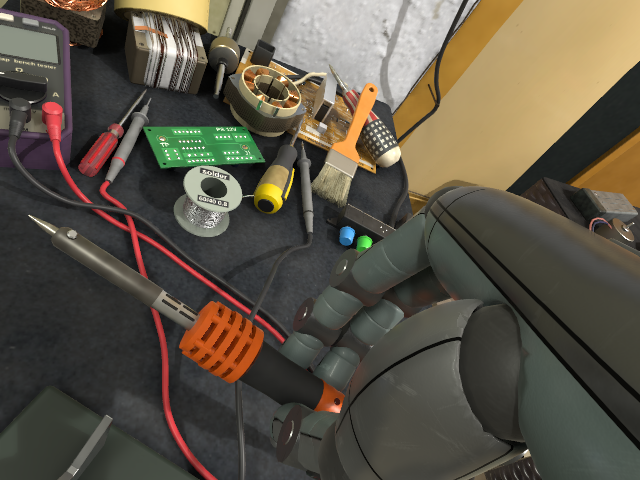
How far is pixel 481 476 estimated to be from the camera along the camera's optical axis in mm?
752

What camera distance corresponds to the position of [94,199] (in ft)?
0.994

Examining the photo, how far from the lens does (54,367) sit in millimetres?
235

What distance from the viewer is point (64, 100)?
0.301m

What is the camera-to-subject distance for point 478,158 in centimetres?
76.3

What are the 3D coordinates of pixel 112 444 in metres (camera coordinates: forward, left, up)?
(0.219, 0.104, -0.103)

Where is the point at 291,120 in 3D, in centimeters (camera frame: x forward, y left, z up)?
(42.0, 2.7, 11.5)

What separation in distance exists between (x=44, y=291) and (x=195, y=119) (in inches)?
8.06

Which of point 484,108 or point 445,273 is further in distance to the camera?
point 484,108

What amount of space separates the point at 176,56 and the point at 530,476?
0.744 meters

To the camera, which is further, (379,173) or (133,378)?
(379,173)

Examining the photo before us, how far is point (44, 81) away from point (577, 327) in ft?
1.102

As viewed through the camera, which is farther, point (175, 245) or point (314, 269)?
point (314, 269)

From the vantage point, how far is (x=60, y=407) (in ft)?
0.718

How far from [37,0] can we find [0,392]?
0.296m

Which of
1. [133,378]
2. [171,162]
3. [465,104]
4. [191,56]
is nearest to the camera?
[133,378]

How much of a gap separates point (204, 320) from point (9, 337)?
0.138 metres

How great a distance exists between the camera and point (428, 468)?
0.300 feet

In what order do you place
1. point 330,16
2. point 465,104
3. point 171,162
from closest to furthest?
point 171,162
point 330,16
point 465,104

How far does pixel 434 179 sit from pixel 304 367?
0.659 meters

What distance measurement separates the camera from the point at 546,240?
90 mm

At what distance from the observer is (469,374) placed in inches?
3.26

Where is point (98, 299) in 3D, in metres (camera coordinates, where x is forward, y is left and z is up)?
(0.266, 0.135, -0.036)
